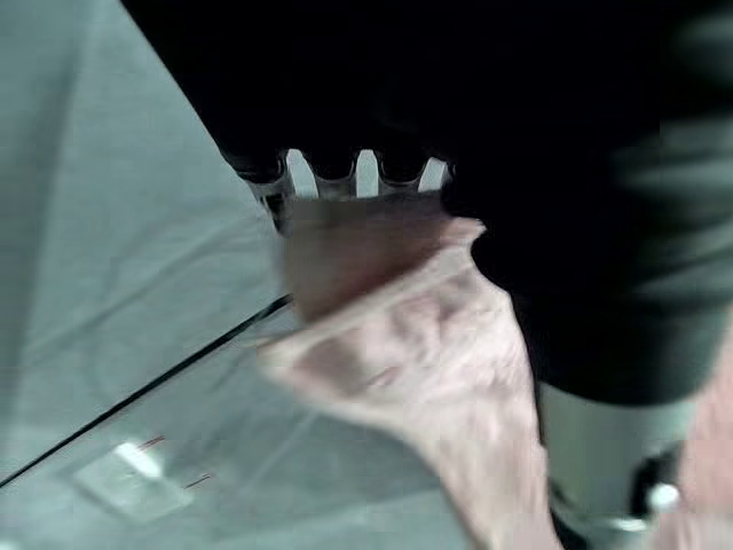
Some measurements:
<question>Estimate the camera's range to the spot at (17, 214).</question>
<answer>From the viewpoint of this photo, the spot at (17, 214) is 26.9 cm away.</answer>
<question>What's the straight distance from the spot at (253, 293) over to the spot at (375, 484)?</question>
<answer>The estimated distance from the spot at (375, 484) to the spot at (253, 293) is 23.3 cm.</answer>
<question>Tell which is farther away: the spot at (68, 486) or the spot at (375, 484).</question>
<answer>In this photo, of the spot at (68, 486) and the spot at (375, 484), the more distant one is the spot at (68, 486).</answer>
